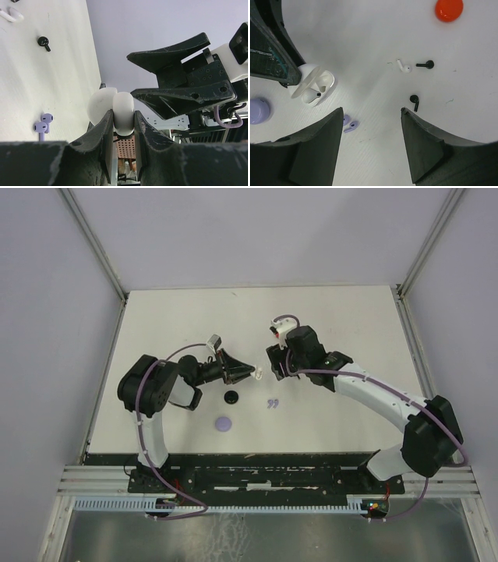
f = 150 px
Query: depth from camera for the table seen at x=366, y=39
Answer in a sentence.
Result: It's about 28.9 cm away.
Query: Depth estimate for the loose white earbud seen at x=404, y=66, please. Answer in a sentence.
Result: I'd estimate 28.2 cm.
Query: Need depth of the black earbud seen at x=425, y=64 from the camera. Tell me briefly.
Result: About 27.8 cm.
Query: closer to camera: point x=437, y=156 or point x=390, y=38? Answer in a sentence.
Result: Point x=437, y=156 is in front.
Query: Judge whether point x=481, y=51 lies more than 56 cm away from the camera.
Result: Nope
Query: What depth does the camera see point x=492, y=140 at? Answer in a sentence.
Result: That's 28.7 cm.
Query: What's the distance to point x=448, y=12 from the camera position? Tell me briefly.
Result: Roughly 26.8 cm from the viewpoint.
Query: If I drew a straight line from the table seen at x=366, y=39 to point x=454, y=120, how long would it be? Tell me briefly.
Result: Looks like 23.1 cm.
